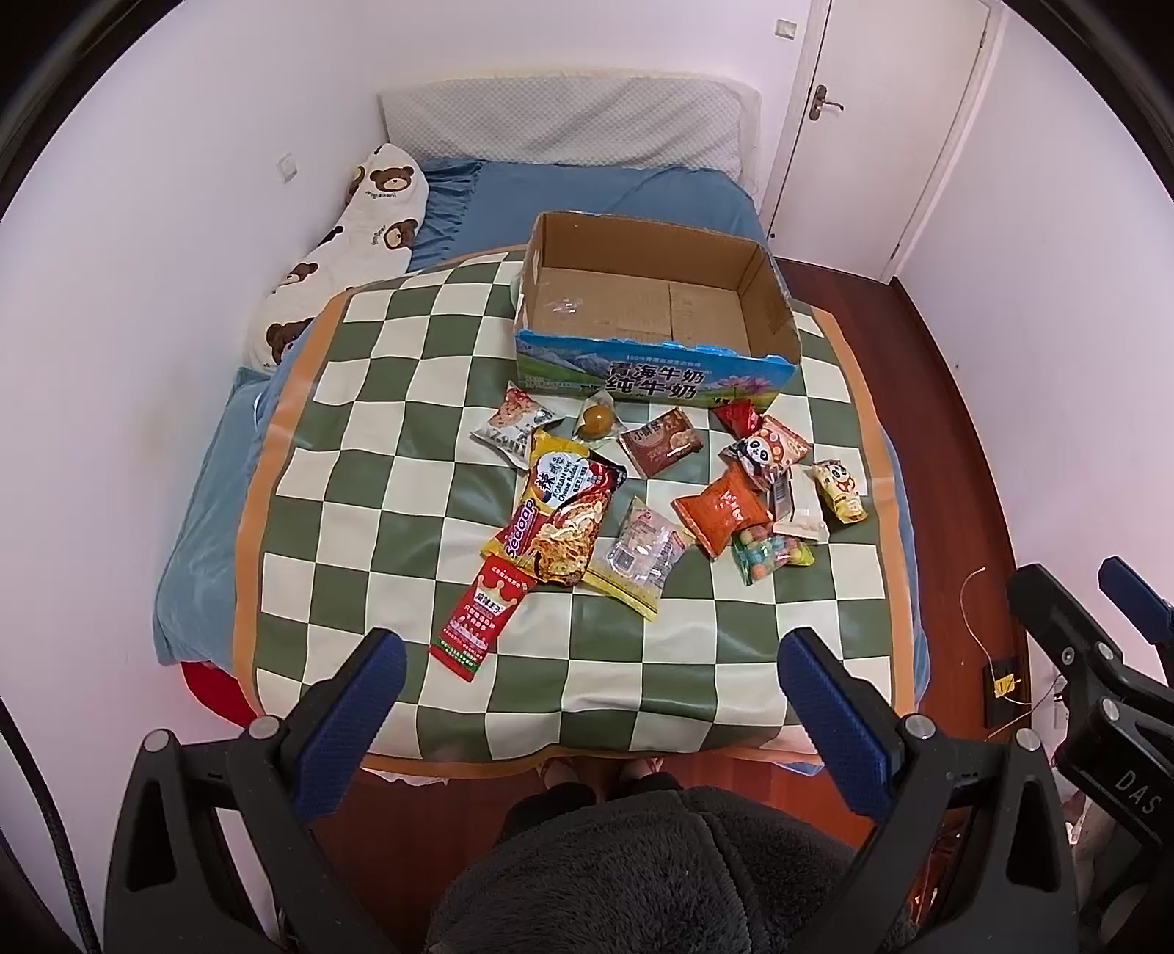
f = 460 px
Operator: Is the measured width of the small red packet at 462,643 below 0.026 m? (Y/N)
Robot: N.
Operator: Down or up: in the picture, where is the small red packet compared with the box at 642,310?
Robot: down
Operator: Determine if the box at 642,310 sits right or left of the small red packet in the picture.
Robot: right
